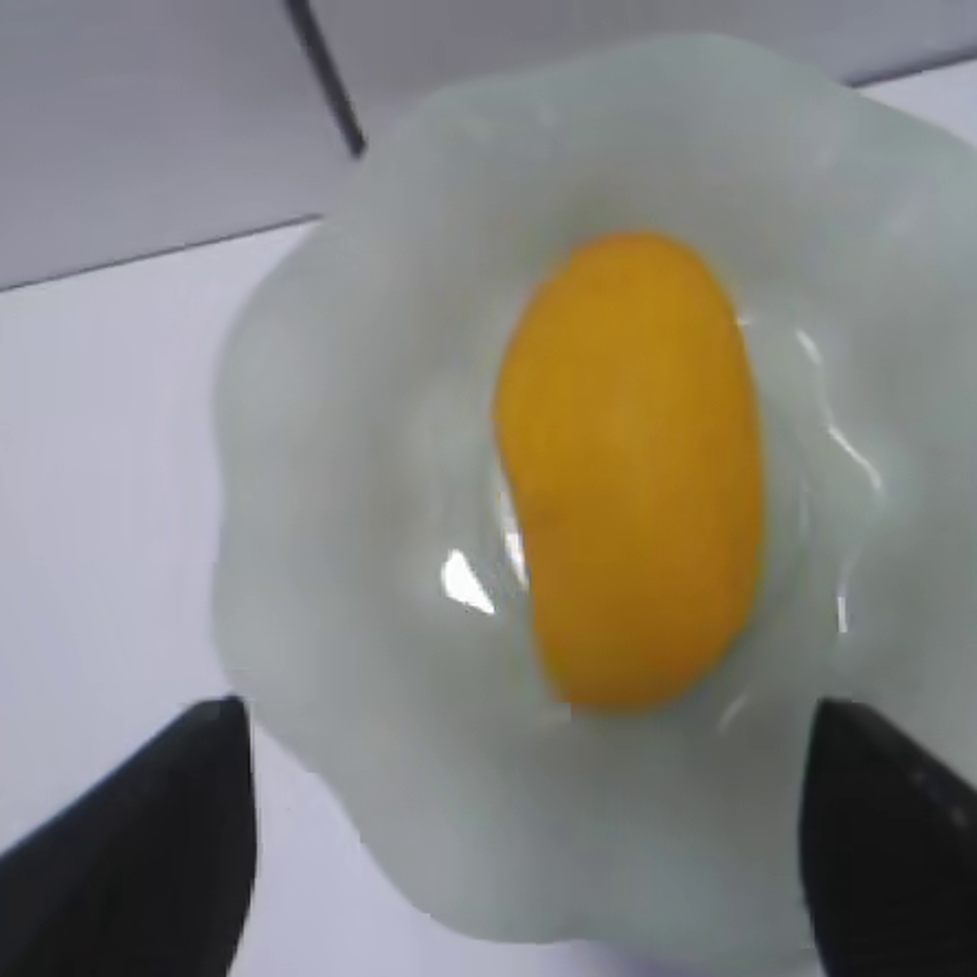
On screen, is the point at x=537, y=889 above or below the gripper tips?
Below.
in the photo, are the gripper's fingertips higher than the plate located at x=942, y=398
No.
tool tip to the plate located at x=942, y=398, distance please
7.5 inches.
